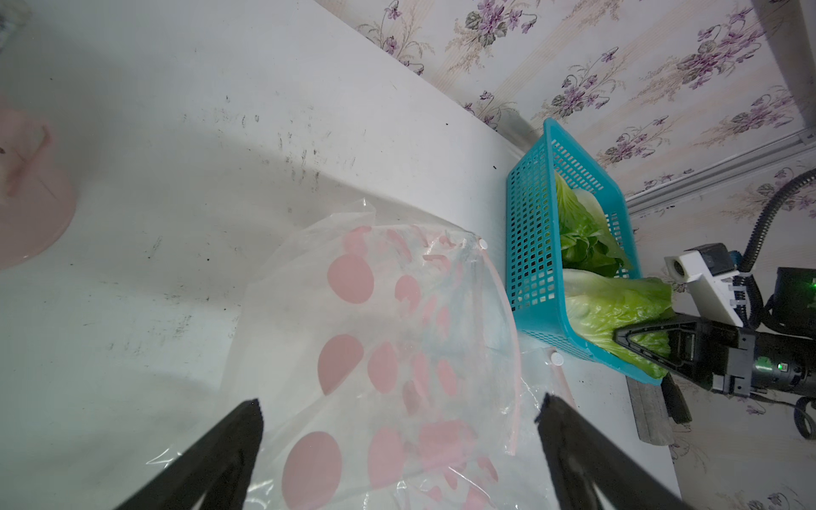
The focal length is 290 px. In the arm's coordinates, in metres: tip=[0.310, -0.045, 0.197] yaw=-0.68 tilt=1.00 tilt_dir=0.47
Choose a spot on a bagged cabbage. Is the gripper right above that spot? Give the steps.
Bagged cabbage: at (607, 303)
Spot straight below the gripper: (284, 395)
Error right in the picture ≈ 0.368 m
Error up in the picture ≈ 0.098 m
Picture right, in the arm's axes = (cos(yaw), sin(yaw)) = (cos(-0.68), sin(-0.68)) = (0.778, -0.629)
Picture up, in the arm's axes = (-sin(yaw), cos(yaw)) = (0.629, 0.778)
Move = error right × picture right + error up × picture up = 0.368 × (0.778, -0.629) + 0.098 × (0.629, 0.778) = (0.348, -0.155) m
Goal = tip + move = (0.310, -0.045) + (0.348, -0.155) = (0.658, -0.200) m
Distance to move = √(0.348² + (-0.155)²) = 0.381 m
Lined up (within 0.02 m)? 0.381 ≥ 0.02, so no
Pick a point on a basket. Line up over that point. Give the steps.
Basket: at (534, 190)
Spot straight below the gripper: (284, 395)
Error right in the picture ≈ 0.323 m
Error up in the picture ≈ 0.273 m
Picture right, in the arm's axes = (cos(yaw), sin(yaw)) = (cos(-0.68), sin(-0.68)) = (0.778, -0.629)
Picture up, in the arm's axes = (-sin(yaw), cos(yaw)) = (0.629, 0.778)
Move = error right × picture right + error up × picture up = 0.323 × (0.778, -0.629) + 0.273 × (0.629, 0.778) = (0.423, 0.009) m
Goal = tip + move = (0.310, -0.045) + (0.423, 0.009) = (0.733, -0.036) m
Distance to move = √(0.423² + 0.009²) = 0.423 m
Lined up before moving (within 0.02 m)? 0.423 ≥ 0.02, so no
